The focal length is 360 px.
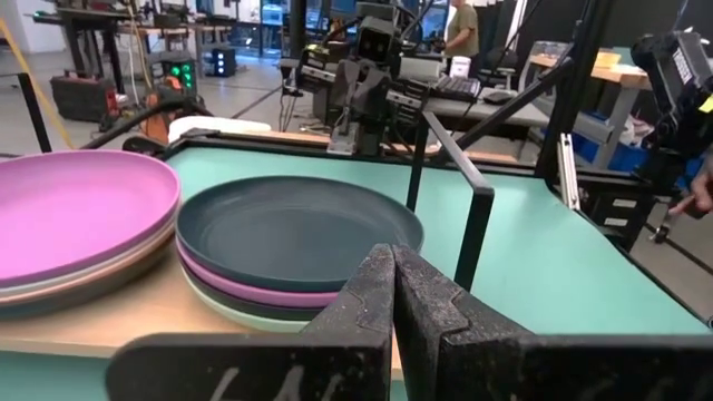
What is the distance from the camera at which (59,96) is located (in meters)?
2.886

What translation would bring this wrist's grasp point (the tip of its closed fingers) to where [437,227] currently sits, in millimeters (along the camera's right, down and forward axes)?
(96, 14, 382)

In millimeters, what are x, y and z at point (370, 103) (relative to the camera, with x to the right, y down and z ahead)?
(14, -131, 471)

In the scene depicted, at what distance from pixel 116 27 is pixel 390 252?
3.955 meters

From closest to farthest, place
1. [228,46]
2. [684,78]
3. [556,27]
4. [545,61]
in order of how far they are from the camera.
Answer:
[684,78] → [545,61] → [556,27] → [228,46]

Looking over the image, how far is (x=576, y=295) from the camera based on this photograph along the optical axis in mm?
388

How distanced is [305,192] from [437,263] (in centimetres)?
17.2

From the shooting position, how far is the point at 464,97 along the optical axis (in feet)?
3.391

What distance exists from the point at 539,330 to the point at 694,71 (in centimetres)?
59.3

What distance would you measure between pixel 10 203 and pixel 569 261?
0.587 m

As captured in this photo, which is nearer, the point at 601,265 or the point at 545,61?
the point at 601,265

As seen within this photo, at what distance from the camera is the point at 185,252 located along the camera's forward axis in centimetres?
23.6

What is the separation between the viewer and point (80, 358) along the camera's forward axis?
26.1cm

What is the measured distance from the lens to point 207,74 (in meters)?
4.323

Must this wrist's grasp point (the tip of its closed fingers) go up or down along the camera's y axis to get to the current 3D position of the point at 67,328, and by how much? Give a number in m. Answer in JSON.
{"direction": "down", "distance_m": 0.065}

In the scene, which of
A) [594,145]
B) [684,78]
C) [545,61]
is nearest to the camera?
[684,78]

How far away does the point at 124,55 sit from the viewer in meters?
3.350

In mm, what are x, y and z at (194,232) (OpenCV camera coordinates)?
(-128, 22, 280)

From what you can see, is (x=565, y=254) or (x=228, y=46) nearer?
(x=565, y=254)

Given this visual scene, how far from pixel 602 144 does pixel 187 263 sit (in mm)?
2192

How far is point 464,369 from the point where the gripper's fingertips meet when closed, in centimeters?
5.7

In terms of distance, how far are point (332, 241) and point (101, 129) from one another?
3.357 metres

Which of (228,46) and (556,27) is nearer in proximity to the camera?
(556,27)

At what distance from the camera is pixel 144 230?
0.880ft

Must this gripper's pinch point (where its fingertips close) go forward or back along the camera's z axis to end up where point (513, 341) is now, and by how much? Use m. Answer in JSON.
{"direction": "back", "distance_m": 0.069}

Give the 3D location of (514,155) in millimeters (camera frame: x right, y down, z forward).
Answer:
(382, -119, 888)

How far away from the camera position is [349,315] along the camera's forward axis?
0.211ft
